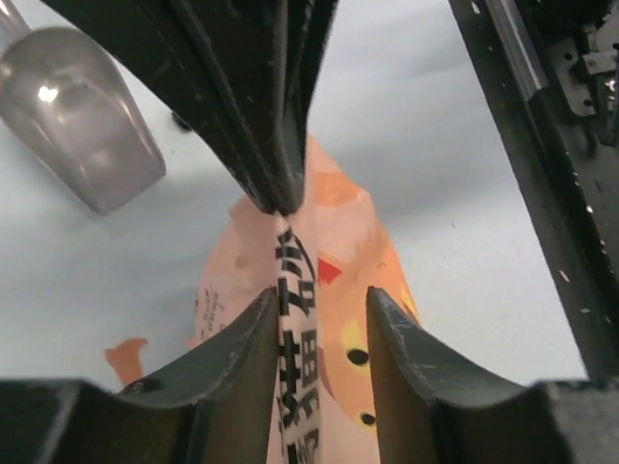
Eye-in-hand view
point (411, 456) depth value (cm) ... 7.4
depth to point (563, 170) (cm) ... 33.6
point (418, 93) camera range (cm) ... 34.9
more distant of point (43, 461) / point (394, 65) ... point (394, 65)
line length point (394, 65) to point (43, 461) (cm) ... 36.4
